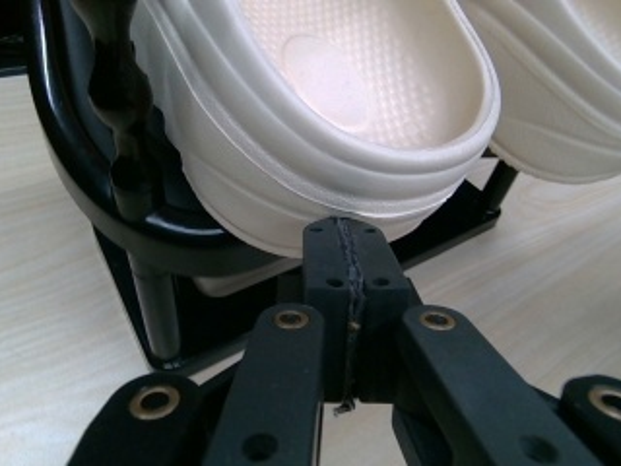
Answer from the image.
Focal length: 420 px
Q1. For this image, is the surface at (45,123) less than 90 mm away from the camera? Write 1 for yes and 0 for no.
A1. 0

Q2. Guess how far the surface at (427,309) is from the lens. In millimetres, please.
A2. ~76 mm

Q3. Measure the surface at (26,24) to the surface at (22,303), straight line. In millimetres, please.
A3. ~149 mm

Q4. From the camera's point of view, which is nearer: the surface at (28,243) or the surface at (26,24)?
A4. the surface at (26,24)

Q5. Where along the depth axis is the surface at (334,369), counting from the camera? In millimetres, please.
A5. ~81 mm

Q6. The surface at (45,123) from the surface at (28,243), distance? In millimetres, please.
A6. ~150 mm

Q7. need distance the surface at (334,369) to the surface at (427,309)
In millimetres, please.
A7. ~21 mm

